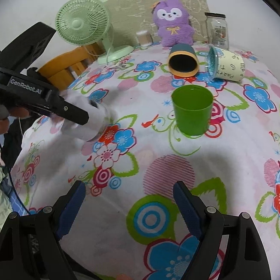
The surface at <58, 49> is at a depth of 58.1 cm.
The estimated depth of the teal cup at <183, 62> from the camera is 26.0 cm.
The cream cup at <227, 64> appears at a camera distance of 16.9 cm.
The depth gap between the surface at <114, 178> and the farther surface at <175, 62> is 10.0 cm.
